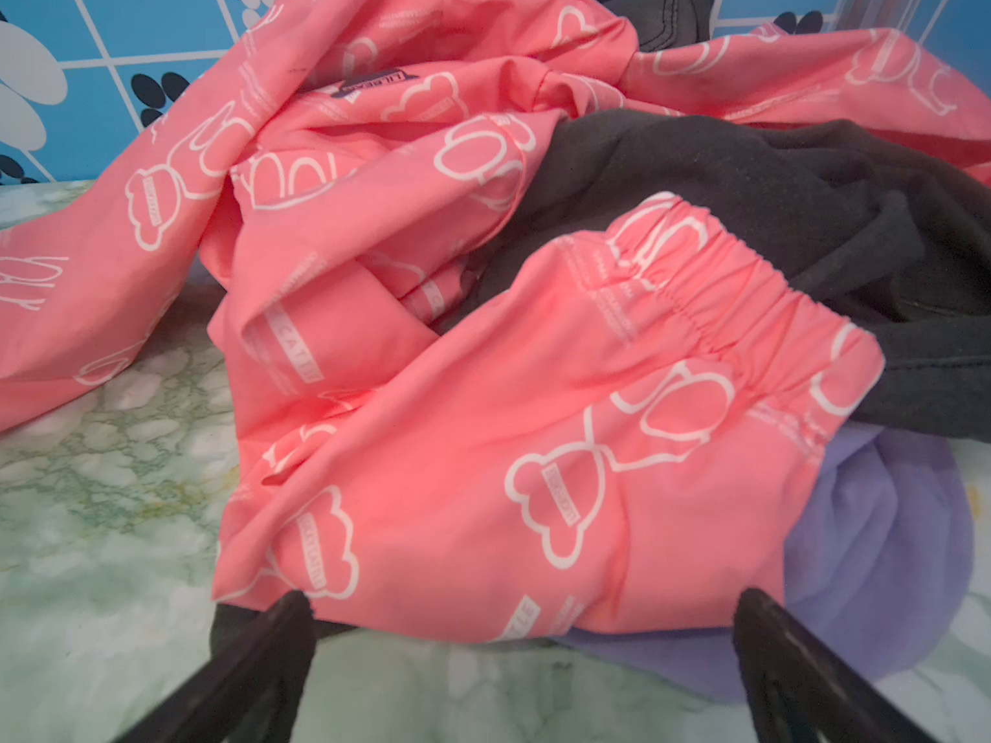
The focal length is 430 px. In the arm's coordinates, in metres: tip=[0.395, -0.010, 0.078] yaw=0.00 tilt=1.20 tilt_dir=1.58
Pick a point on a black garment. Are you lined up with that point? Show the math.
Black garment: at (881, 231)
Spot straight below the gripper: (516, 636)
Gap right in the image ≈ 0.118 m
Gap up in the image ≈ 0.096 m
Image right, in the arm's axes = (cos(yaw), sin(yaw)) = (cos(0.00), sin(0.00)) = (1.000, 0.000)
Image up, in the arm's axes = (-sin(yaw), cos(yaw)) = (0.000, 1.000)
Move = gap right · image right + gap up · image up = 0.118 · (1.000, 0.000) + 0.096 · (0.000, 1.000) = (0.118, 0.096) m
New position = tip + move = (0.395, -0.010) + (0.118, 0.096) = (0.513, 0.086) m
Length of the move = √(0.118² + 0.096²) = 0.152 m
Lined up (within 0.02 m)? 0.152 ≥ 0.02, so no
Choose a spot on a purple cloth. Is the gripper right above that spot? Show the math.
Purple cloth: at (881, 538)
Spot straight below the gripper: (516, 636)
Gap right in the image ≈ 0.113 m
Gap up in the image ≈ 0.026 m
Image right, in the arm's axes = (cos(yaw), sin(yaw)) = (cos(0.00), sin(0.00)) = (1.000, 0.000)
Image up, in the arm's axes = (-sin(yaw), cos(yaw)) = (0.000, 1.000)
Move = gap right · image right + gap up · image up = 0.113 · (1.000, 0.000) + 0.026 · (0.000, 1.000) = (0.113, 0.026) m
New position = tip + move = (0.395, -0.010) + (0.113, 0.026) = (0.508, 0.016) m
Length of the move = √(0.113² + 0.026²) = 0.116 m
Lined up (within 0.02 m)? 0.116 ≥ 0.02, so no
